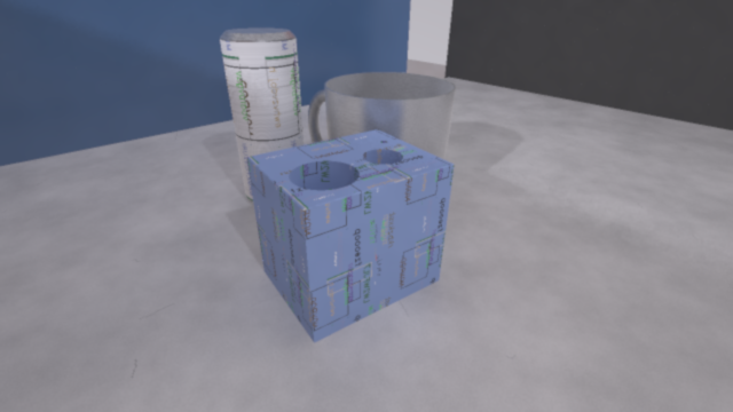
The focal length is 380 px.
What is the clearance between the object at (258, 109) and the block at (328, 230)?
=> ~6.7 centimetres
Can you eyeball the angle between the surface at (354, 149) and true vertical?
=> ~90 degrees
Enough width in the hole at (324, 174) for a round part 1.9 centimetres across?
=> yep
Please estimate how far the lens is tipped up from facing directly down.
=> ~61 degrees
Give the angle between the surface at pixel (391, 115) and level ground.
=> ~90 degrees
